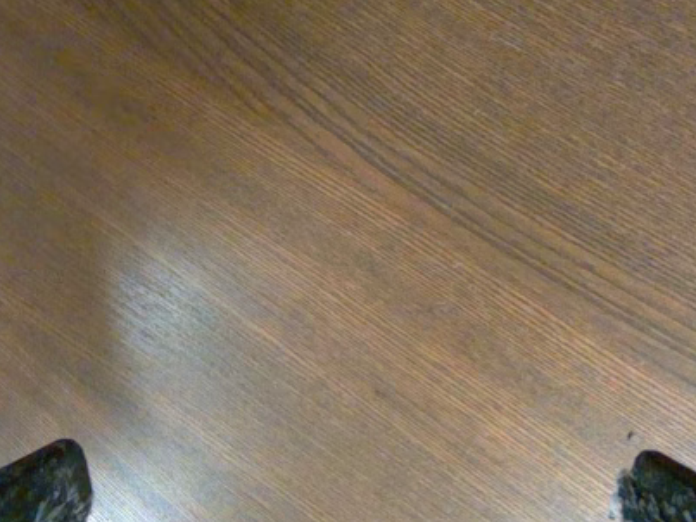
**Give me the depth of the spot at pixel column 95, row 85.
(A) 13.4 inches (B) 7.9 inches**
A

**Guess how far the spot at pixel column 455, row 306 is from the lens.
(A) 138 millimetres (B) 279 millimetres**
B

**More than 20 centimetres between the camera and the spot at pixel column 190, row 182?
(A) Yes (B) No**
A

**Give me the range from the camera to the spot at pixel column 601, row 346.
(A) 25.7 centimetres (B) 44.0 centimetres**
A

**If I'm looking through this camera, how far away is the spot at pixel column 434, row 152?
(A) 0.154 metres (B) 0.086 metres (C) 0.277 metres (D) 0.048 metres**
C

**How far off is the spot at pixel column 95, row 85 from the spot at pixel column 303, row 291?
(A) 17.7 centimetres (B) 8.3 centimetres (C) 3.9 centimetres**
A

